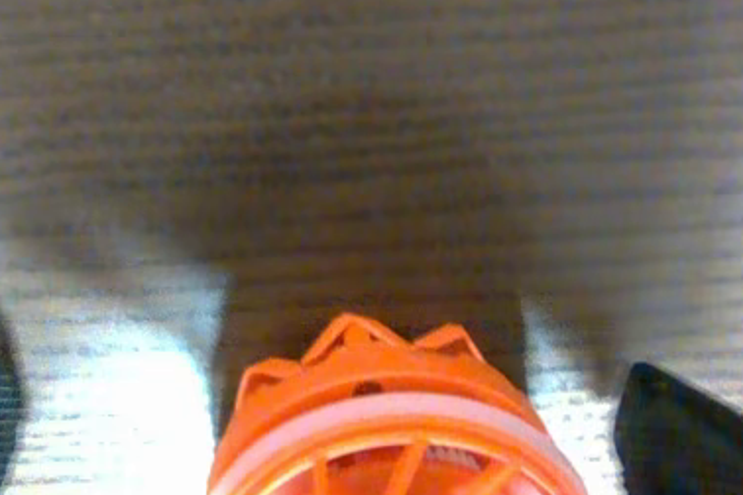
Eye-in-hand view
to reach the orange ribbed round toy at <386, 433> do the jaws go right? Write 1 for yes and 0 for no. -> 1
